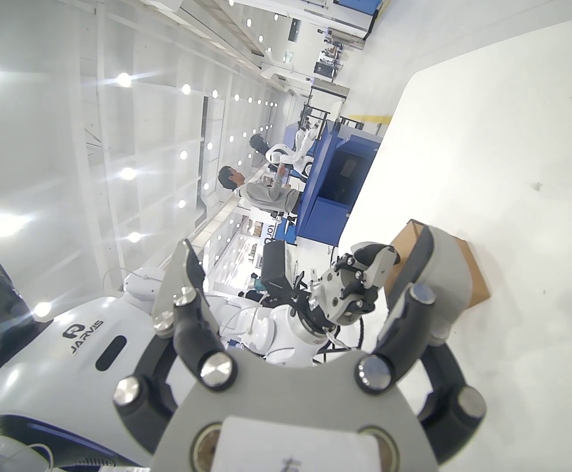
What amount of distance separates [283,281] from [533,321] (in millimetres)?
235

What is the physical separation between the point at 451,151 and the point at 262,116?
6567mm

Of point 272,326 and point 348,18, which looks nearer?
point 272,326

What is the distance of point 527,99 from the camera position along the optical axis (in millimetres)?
238

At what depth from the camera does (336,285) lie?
280 millimetres

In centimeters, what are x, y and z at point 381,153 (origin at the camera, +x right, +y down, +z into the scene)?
(25.5, -20.6, 63.7)

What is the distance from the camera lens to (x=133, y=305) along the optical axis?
1.548ft

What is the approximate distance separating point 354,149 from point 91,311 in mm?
979

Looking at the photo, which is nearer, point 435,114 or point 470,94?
point 470,94

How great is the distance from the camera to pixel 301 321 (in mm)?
303

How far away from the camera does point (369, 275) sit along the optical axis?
25.1cm

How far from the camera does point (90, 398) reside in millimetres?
295

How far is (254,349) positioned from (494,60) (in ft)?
1.97

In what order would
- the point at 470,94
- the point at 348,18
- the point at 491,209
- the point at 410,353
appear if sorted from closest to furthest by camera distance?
1. the point at 410,353
2. the point at 491,209
3. the point at 470,94
4. the point at 348,18

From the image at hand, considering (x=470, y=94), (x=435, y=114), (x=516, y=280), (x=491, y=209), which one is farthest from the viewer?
(x=435, y=114)

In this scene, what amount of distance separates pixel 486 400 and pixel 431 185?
12.23 inches

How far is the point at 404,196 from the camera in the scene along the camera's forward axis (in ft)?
1.49

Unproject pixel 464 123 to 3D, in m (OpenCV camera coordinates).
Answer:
(0.270, -0.159, 0.336)

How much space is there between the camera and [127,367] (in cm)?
36.0

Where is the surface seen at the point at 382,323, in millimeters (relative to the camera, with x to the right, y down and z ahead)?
(165, 191, 403)

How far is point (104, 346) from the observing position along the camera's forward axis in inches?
13.94

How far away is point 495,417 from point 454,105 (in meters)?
0.45

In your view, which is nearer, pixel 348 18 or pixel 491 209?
pixel 491 209
